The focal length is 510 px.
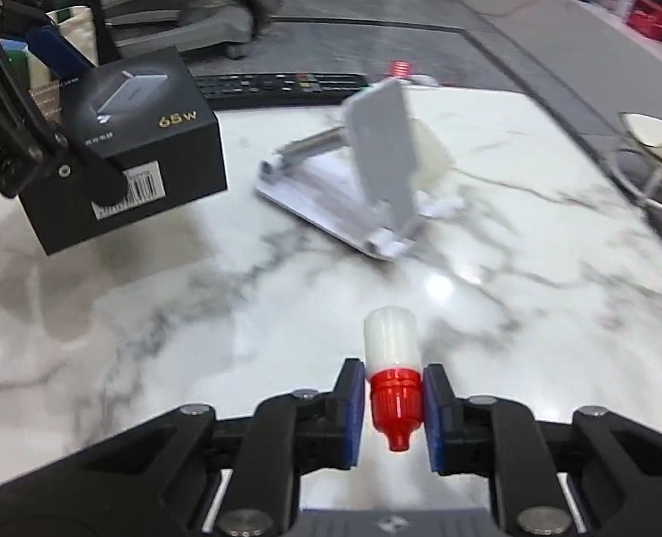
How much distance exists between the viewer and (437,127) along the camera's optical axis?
45.8 centimetres

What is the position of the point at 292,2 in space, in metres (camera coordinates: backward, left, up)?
(-1.886, 0.182, 1.080)

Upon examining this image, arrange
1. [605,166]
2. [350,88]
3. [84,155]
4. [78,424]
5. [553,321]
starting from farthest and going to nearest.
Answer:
[605,166], [350,88], [553,321], [78,424], [84,155]

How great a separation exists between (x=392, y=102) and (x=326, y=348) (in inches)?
5.97

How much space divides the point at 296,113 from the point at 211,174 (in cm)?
22.1

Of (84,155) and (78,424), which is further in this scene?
(78,424)

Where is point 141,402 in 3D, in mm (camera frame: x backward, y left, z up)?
(-237, 96, -66)

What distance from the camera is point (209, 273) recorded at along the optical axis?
0.990ft

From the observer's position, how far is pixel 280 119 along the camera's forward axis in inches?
17.03

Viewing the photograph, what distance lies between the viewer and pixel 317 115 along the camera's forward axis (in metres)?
0.444

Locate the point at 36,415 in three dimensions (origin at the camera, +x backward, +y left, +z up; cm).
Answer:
(-22.1, 15.2, -7.4)

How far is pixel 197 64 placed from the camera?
54.37 inches

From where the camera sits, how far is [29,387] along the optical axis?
23.0 centimetres

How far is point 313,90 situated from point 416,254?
0.669 feet

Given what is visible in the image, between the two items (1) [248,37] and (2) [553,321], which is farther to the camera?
(1) [248,37]

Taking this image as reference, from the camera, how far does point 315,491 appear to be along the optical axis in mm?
218

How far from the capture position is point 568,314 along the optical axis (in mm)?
312

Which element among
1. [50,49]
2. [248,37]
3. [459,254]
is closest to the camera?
[50,49]

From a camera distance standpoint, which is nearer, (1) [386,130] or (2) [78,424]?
(2) [78,424]

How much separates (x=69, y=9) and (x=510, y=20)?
1.796 m

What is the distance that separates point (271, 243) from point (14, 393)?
0.183m

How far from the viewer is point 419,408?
0.129 metres

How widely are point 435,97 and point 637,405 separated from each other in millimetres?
364
